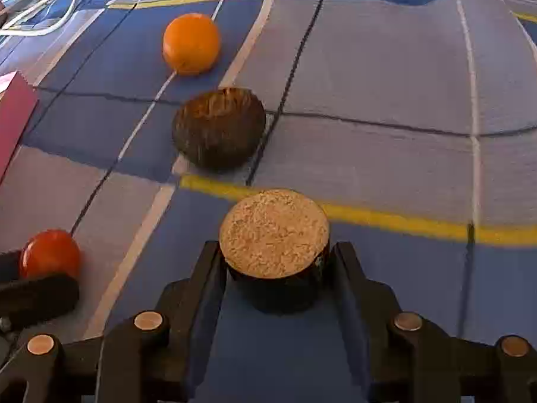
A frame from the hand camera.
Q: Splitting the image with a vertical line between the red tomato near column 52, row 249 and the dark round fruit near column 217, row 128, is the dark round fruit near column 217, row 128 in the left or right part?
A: Right
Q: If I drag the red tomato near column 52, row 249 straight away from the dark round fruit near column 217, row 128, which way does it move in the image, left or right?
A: Left
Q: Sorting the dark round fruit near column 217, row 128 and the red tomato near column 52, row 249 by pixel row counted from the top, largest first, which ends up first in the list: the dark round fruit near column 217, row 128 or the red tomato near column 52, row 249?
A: The red tomato
